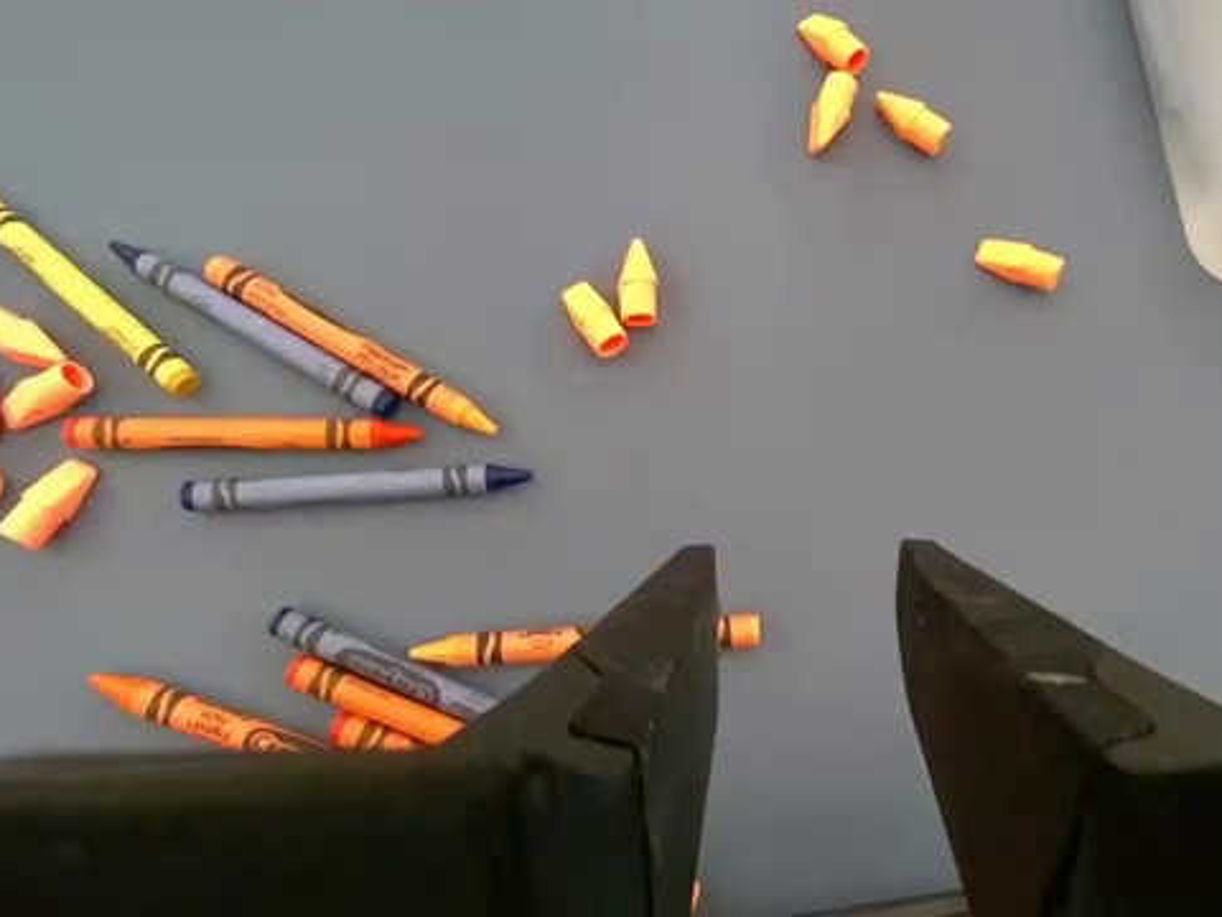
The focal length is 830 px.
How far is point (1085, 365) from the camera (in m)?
0.25
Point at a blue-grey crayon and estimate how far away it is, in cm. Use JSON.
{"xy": [179, 281], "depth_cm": 22.8}
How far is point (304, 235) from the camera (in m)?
0.24
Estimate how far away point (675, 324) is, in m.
0.24
